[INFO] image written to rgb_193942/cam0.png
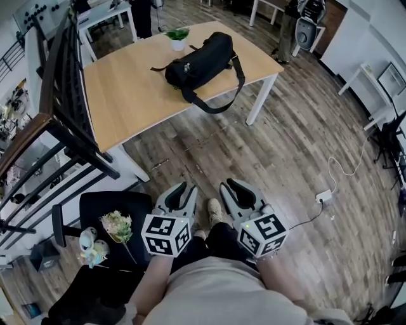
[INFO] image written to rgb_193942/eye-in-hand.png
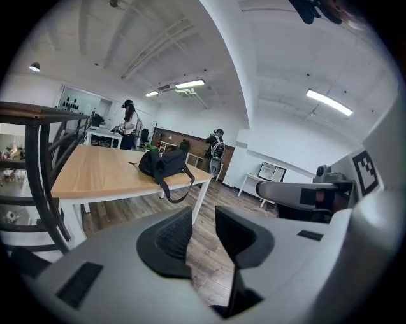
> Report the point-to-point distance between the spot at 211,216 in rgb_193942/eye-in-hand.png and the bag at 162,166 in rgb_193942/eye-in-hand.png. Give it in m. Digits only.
1.36
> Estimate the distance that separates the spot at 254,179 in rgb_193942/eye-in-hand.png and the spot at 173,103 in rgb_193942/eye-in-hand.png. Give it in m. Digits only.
5.49
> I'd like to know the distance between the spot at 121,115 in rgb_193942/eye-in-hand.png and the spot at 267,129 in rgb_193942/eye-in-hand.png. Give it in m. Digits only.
6.99
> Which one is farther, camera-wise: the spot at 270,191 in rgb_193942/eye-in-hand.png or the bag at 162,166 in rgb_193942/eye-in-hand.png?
bag at 162,166 in rgb_193942/eye-in-hand.png
